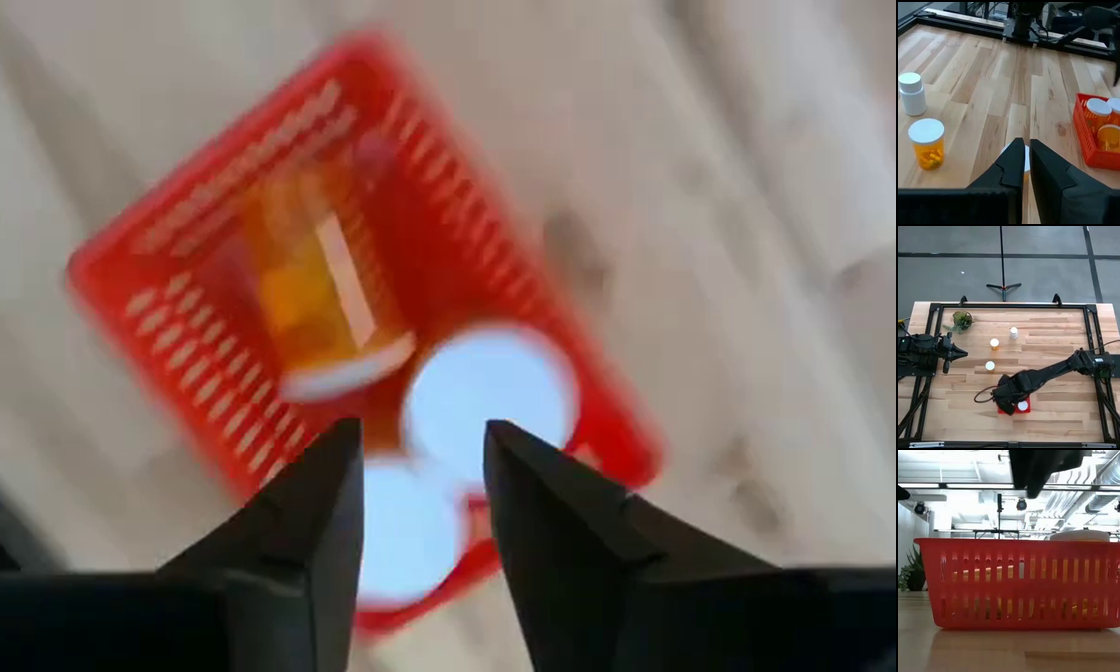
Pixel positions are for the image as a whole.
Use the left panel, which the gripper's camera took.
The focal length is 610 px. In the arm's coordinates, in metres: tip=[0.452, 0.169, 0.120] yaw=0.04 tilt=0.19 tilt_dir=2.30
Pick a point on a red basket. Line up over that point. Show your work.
Red basket: pixel (365, 297)
Where the gripper would land: (435, 363)
Offset right in the image ≈ -0.022 m
Offset up in the image ≈ 0.014 m
Image right, in the arm's axes = (cos(yaw), sin(yaw)) = (cos(0.04), sin(0.04)) = (0.999, 0.040)
Image up, in the arm's axes = (-sin(yaw), cos(yaw)) = (-0.040, 0.999)
Move = offset right · image right + offset up · image up = -0.022 · (0.999, 0.040) + 0.014 · (-0.040, 0.999) = (-0.023, 0.013) m
Goal = tip + move = (0.452, 0.169) + (-0.023, 0.013) = (0.429, 0.182) m
Distance to move = √((-0.023)² + 0.013²) = 0.026 m
Lined up to begin with (within 0.02 m)? 0.026 ≥ 0.02, so no
